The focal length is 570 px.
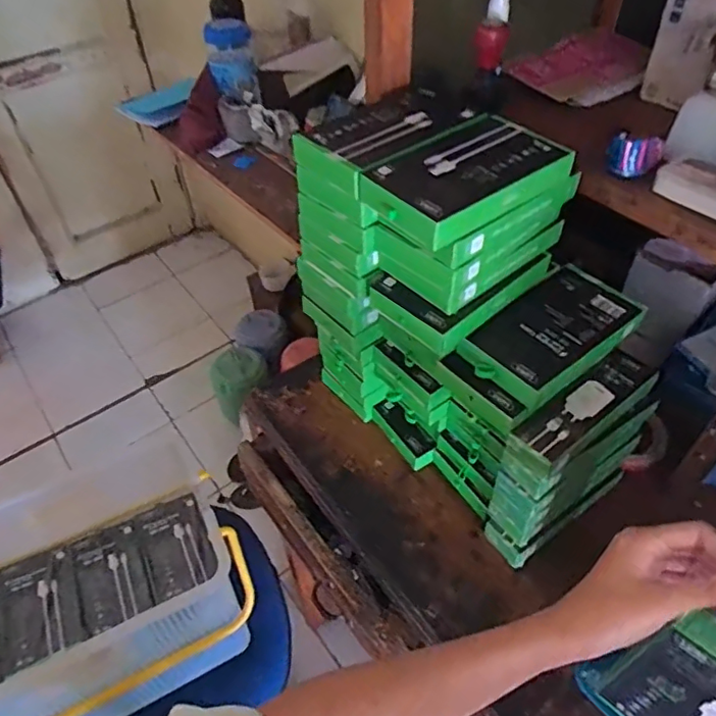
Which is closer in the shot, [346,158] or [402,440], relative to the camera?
[346,158]

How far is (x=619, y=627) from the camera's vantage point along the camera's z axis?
0.356 meters

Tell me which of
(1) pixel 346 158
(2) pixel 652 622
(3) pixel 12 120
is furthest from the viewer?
(3) pixel 12 120

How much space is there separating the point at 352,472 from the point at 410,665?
29.1 centimetres

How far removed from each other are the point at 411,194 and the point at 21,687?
0.604 meters

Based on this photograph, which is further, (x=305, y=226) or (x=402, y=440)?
(x=402, y=440)

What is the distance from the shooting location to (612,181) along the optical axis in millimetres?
493

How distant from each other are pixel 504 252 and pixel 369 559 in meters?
0.334

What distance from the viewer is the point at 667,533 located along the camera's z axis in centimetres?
36.2

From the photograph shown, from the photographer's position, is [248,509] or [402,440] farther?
[248,509]

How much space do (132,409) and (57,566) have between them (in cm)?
92.9

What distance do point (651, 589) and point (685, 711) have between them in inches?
5.53

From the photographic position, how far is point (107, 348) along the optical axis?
5.725ft

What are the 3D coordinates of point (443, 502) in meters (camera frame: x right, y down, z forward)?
(0.093, 0.158, 0.621)

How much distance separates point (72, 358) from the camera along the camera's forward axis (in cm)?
166.8

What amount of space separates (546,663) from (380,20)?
53.3 cm

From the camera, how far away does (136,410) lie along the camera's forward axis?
5.371ft

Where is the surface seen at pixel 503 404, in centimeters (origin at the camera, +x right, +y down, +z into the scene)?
(12.6, 4.0, 49.3)

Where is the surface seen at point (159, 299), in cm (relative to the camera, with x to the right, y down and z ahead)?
(-64.0, -18.9, 183.1)

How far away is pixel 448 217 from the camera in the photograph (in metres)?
0.410

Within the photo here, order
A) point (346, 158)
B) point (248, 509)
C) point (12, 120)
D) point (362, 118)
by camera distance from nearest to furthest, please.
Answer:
point (346, 158), point (362, 118), point (248, 509), point (12, 120)

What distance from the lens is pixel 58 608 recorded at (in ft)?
2.307

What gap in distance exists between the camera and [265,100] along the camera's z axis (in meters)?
1.052
